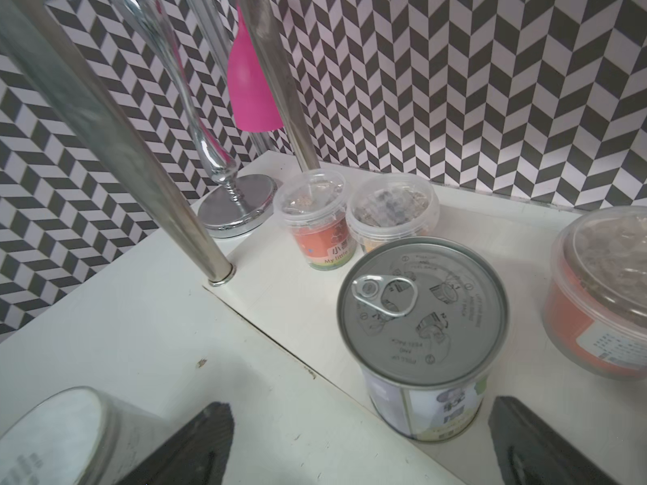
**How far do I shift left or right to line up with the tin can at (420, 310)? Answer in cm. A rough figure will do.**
Probably 3 cm right.

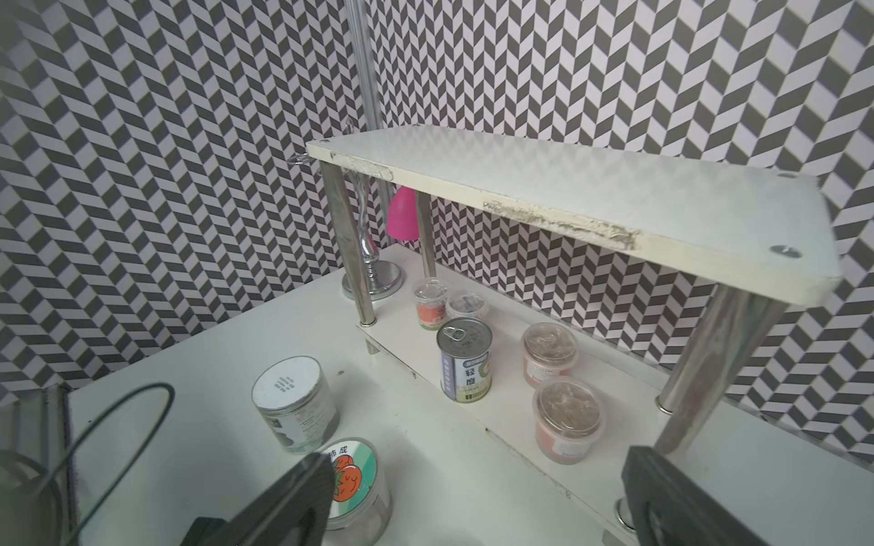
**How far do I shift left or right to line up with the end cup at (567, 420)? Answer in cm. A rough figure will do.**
Probably 11 cm right.

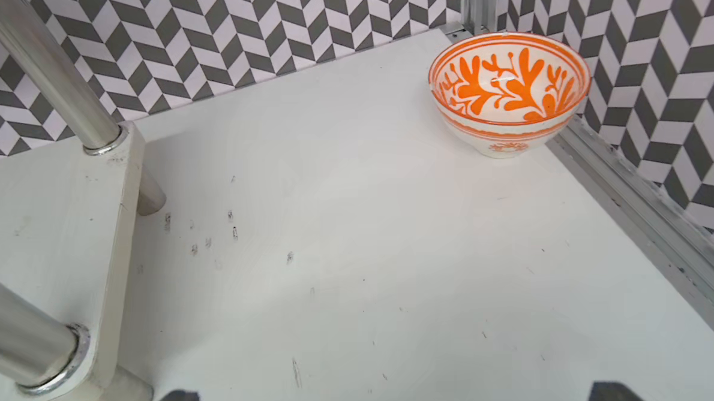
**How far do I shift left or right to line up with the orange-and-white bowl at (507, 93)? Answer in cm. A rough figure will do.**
Probably 12 cm right.

